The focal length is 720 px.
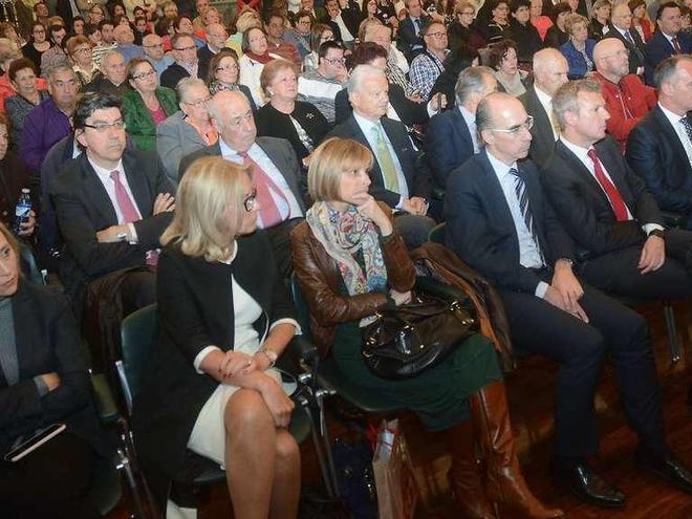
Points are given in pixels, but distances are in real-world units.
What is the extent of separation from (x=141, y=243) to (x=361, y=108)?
149 centimetres

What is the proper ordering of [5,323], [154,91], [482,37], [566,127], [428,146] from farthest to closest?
1. [482,37]
2. [154,91]
3. [428,146]
4. [566,127]
5. [5,323]

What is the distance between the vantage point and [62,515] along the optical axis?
6.71 ft

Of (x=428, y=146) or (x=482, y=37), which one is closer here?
(x=428, y=146)

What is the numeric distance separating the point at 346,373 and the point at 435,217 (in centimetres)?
196

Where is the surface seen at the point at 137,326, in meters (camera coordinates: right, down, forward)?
(-0.70, 0.22, 2.41)

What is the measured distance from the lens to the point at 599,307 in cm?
271

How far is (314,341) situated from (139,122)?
9.45 feet

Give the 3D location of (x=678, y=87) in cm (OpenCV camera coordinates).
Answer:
(165, -85, 351)

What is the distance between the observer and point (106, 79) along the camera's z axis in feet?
17.8

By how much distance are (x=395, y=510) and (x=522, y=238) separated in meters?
1.34

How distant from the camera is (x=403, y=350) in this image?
2.41 m

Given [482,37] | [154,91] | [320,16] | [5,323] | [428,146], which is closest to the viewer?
[5,323]

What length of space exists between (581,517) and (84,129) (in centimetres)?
259

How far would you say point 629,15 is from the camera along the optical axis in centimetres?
710

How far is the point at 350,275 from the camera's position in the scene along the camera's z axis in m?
2.60

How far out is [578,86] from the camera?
3.09 metres

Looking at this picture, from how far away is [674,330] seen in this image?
330 centimetres

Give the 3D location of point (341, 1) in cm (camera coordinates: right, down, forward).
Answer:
(-6, -351, 973)

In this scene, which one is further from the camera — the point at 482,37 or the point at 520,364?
the point at 482,37

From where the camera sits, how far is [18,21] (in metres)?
8.98

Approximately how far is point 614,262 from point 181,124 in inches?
103

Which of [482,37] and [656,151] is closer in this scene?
[656,151]
